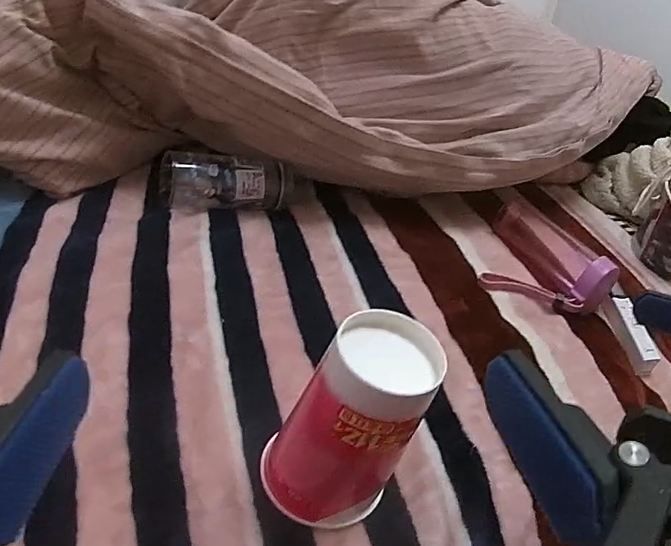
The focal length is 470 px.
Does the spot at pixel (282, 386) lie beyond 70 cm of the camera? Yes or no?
no
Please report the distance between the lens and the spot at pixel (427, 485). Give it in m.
about 0.300 m
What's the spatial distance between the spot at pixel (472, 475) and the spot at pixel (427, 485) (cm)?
about 3.8 cm
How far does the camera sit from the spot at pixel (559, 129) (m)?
about 0.600 m
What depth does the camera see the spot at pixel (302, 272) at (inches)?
about 17.8 in
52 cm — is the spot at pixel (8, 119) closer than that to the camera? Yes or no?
yes
